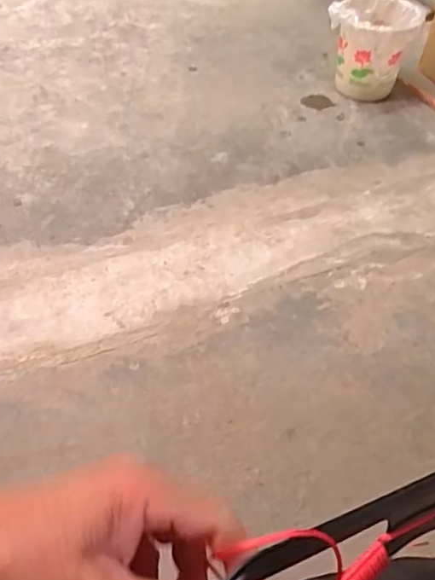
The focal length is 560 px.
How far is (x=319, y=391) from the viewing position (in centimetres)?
94.6

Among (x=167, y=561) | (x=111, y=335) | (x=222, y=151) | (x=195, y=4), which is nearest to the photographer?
(x=167, y=561)

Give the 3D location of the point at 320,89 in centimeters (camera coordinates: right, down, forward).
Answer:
(30.3, -59.1, 160.8)

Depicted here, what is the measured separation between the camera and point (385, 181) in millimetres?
1327

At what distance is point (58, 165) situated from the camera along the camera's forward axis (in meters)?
1.39

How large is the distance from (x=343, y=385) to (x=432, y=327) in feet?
0.71

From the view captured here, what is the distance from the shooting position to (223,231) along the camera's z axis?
48.29 inches

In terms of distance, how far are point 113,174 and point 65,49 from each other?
2.391 ft

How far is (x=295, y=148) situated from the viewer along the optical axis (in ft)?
4.69

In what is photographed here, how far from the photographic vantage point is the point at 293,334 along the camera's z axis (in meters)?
1.01

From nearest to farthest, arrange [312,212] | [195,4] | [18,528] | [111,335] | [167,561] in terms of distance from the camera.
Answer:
[18,528] < [167,561] < [111,335] < [312,212] < [195,4]

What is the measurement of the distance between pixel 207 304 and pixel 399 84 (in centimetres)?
99.8

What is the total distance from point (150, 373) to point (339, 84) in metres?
1.06

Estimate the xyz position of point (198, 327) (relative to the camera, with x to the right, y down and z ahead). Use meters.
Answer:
(-0.035, 0.067, 1.025)

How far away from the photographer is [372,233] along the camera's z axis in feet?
3.95

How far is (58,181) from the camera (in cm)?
135.9

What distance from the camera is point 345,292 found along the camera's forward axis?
3.567ft

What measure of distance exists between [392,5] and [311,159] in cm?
51.3

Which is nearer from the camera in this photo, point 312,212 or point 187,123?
point 312,212

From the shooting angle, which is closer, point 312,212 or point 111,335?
point 111,335

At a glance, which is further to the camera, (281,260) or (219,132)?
(219,132)

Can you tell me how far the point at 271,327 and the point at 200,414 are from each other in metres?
0.22

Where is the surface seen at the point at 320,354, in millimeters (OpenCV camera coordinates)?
(179, 112, 987)
